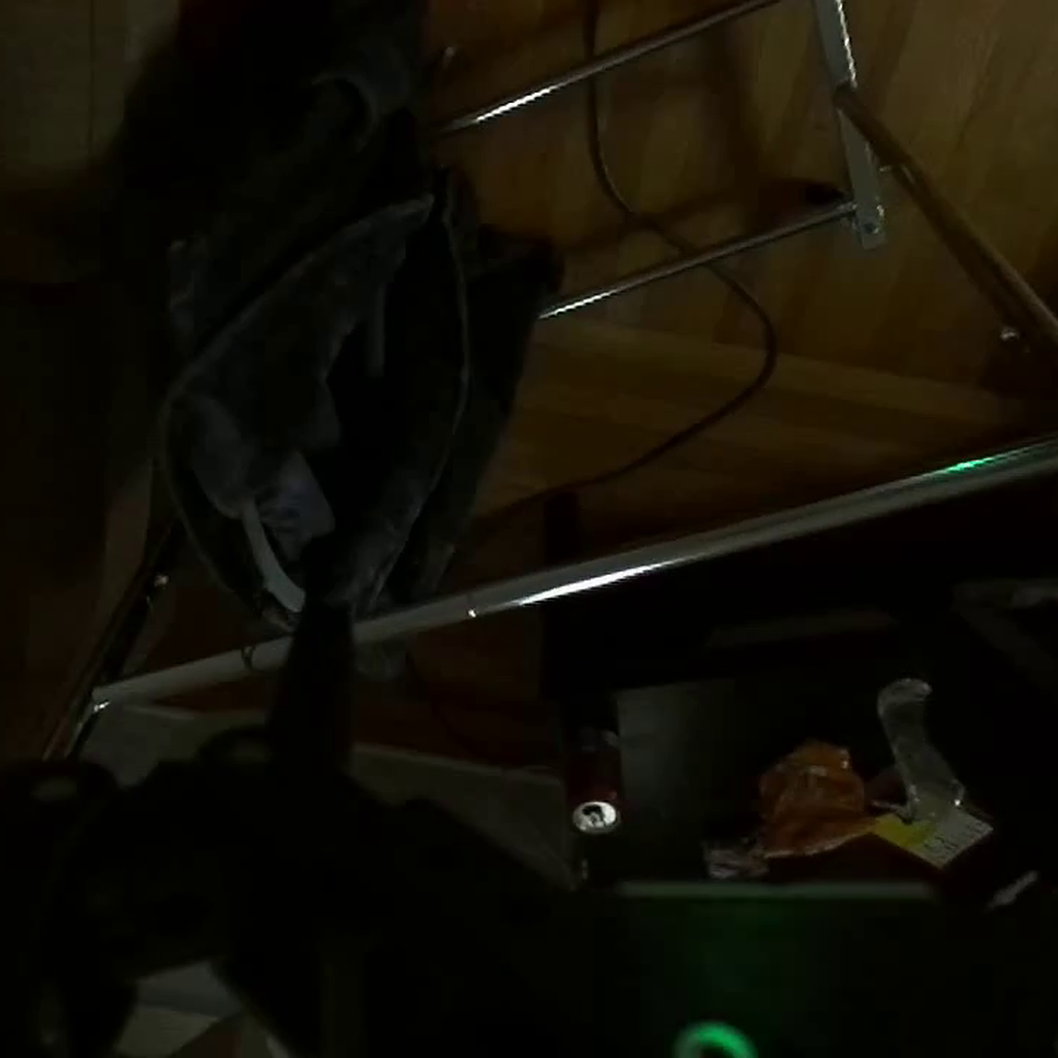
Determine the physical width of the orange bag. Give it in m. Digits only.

0.12

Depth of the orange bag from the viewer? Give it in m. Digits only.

1.24

